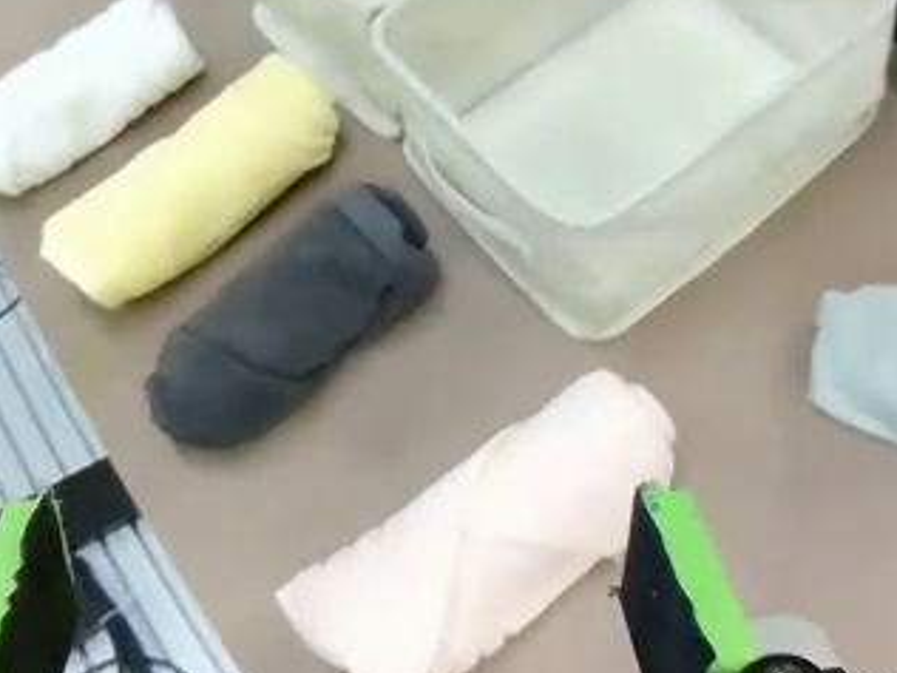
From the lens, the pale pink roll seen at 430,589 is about 49.9 centimeters away.
